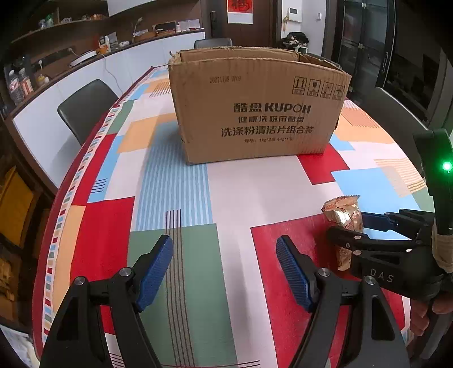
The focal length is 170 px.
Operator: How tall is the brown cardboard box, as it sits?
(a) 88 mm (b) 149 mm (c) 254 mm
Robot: (b) 149 mm
